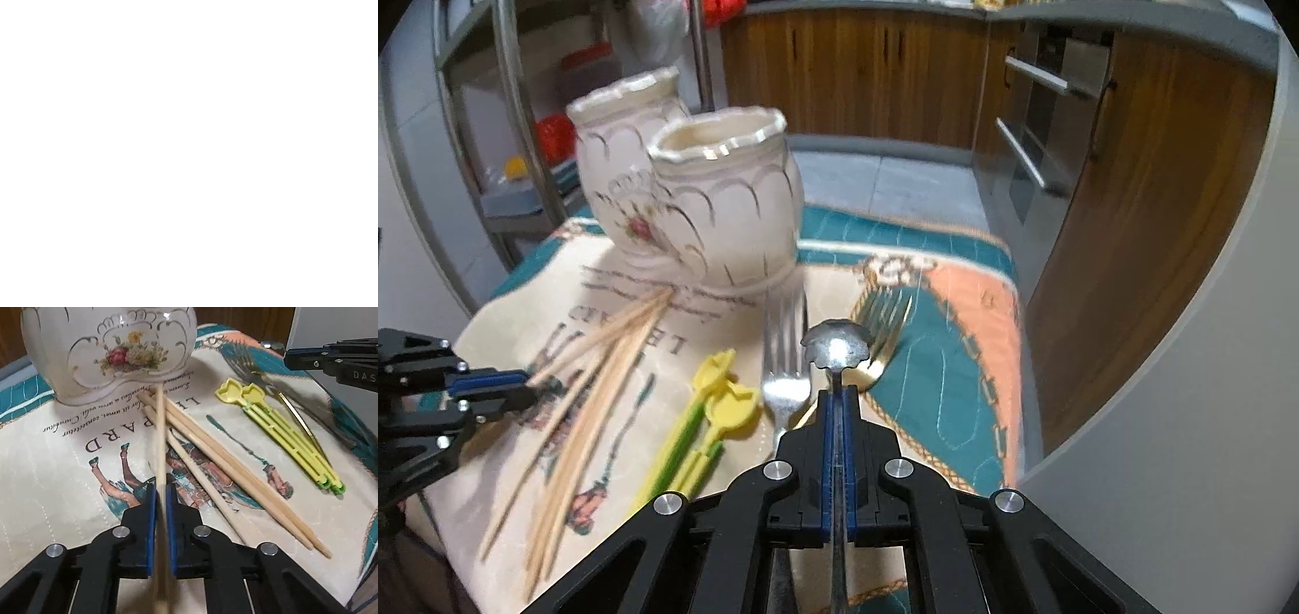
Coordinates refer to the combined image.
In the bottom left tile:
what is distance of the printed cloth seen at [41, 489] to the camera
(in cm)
approx. 13.1cm
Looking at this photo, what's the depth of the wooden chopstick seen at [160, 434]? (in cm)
approx. 15.6cm
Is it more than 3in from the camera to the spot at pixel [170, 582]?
yes
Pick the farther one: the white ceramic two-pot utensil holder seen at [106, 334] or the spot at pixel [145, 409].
the spot at pixel [145, 409]
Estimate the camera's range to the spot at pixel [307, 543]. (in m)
approx. 0.122m
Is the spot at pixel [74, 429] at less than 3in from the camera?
no
